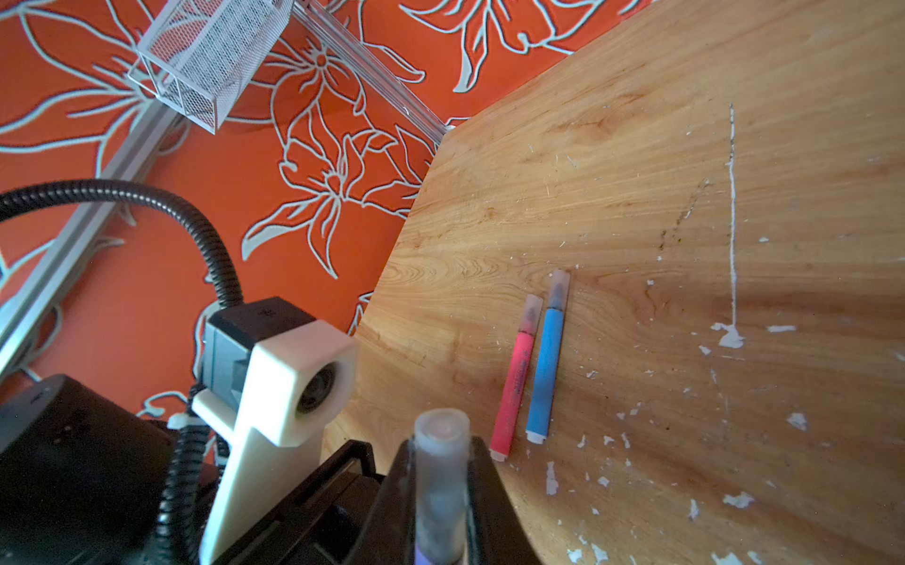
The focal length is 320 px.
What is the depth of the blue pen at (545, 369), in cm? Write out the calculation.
True size ≈ 13.5 cm
Edge pixels: (535, 443), (560, 270)
Size in pixels = sqrt((560 - 535)^2 + (443 - 270)^2) = 175 px
Distance from the camera = focal length * true size / size in pixels = 320 * 13.5 / 175 = 24.7 cm
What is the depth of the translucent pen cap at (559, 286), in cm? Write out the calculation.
True size ≈ 3.4 cm
Edge pixels: (555, 309), (562, 270)
Size in pixels = sqrt((562 - 555)^2 + (309 - 270)^2) = 40 px
Distance from the camera = focal length * true size / size in pixels = 320 * 3.4 / 40 = 27.2 cm
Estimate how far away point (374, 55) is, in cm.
66.1
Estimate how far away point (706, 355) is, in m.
0.186
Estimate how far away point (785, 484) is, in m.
0.144
